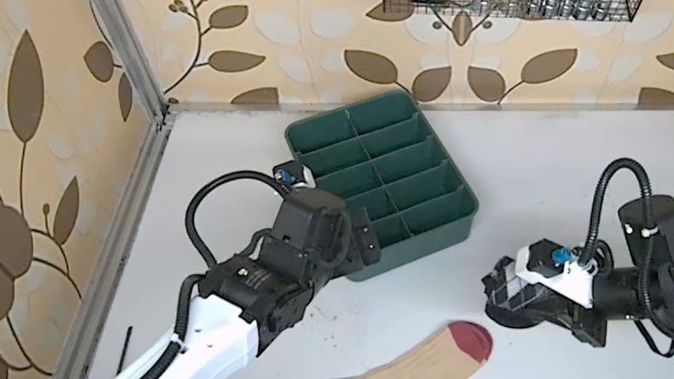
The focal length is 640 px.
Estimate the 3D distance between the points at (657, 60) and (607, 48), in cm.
10.1
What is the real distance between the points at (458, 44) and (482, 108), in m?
0.152
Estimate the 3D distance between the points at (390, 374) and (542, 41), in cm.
63.3
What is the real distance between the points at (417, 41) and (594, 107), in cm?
37.9
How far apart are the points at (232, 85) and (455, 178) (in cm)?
49.4
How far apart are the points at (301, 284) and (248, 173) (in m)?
0.189
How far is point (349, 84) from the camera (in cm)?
121.8
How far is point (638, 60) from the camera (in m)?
1.180
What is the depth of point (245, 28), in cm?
111.9
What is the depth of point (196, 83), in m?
1.220
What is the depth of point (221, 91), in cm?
124.2
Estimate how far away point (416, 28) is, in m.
1.126
